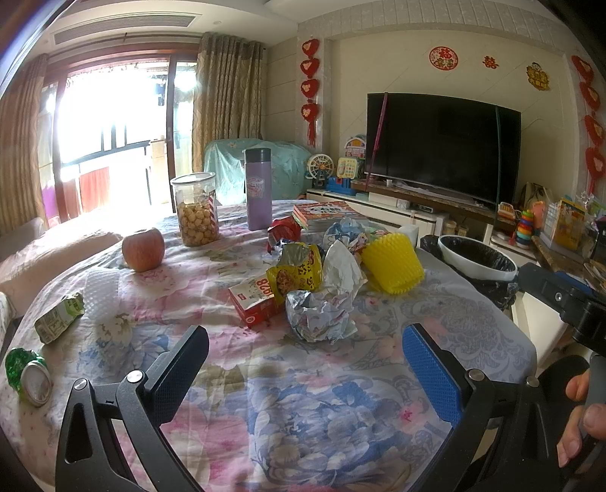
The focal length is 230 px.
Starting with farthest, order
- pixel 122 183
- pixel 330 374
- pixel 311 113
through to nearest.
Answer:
pixel 122 183 > pixel 311 113 > pixel 330 374

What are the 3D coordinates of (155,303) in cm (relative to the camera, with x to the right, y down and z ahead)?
(-22.1, 6.5, 28.9)

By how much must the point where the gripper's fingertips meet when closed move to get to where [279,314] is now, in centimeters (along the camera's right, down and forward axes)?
(-3.4, 3.5, 15.9)

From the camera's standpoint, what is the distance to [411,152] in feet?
4.95

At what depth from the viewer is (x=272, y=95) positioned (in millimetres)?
2270

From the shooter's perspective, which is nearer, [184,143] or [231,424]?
[231,424]

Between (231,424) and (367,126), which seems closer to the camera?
(231,424)

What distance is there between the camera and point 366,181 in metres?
1.77

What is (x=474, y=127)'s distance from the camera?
1.09 m

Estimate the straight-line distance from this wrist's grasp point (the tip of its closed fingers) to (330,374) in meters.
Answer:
0.12

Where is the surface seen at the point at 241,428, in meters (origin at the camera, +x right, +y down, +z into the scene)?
(-0.054, 0.142, 0.153)

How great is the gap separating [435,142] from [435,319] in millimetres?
1594

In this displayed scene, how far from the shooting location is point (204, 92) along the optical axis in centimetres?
176.1

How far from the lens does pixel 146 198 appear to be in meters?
2.75

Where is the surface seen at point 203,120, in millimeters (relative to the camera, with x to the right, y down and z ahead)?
(-1054, -1424, 1923)

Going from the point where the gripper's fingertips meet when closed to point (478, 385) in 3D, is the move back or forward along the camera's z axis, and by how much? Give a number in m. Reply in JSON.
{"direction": "back", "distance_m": 0.074}

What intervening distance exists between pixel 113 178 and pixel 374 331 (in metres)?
3.58

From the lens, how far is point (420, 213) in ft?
4.88

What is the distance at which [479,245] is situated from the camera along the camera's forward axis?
1.715 feet

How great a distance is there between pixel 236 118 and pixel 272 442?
9.165 feet

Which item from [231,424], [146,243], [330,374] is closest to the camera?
[231,424]

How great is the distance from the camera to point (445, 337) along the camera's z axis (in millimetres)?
264

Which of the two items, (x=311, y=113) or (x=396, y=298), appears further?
(x=311, y=113)

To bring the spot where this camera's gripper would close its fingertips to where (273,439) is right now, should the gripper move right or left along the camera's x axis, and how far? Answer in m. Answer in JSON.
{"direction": "left", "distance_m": 0.026}

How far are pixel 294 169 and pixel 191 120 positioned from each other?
4.218 feet

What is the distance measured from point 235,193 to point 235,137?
90.0cm

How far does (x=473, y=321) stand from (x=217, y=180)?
89.08 inches
